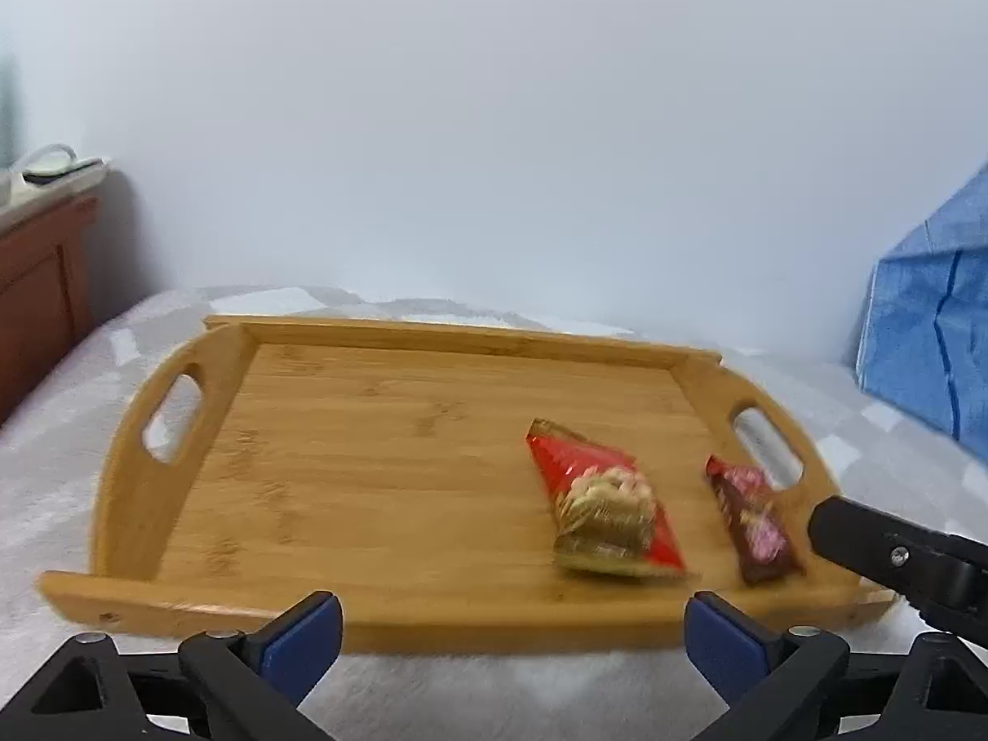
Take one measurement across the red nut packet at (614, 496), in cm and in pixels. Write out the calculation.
Real span ≈ 4.4 cm
Edge pixels: (551, 512), (652, 488)
Span in the image = √((652 − 551)² + (512 − 488)²) = 104 px
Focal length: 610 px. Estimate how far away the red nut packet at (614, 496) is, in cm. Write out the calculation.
Distance from the camera = focal length × real span / span in the image = 610 × 4.4 / 104 = 25.8 cm
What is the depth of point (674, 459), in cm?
34.8
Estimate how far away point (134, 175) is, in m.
0.47
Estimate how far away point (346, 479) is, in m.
0.29
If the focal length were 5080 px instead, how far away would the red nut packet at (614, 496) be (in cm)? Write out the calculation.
Distance from the camera = focal length × real span / span in the image = 5080 × 4.4 / 104 = 214.9 cm
